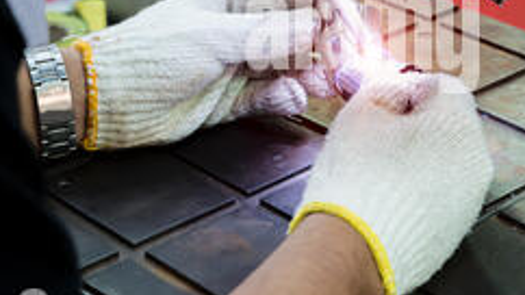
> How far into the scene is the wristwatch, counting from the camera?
approx. 1.3 meters
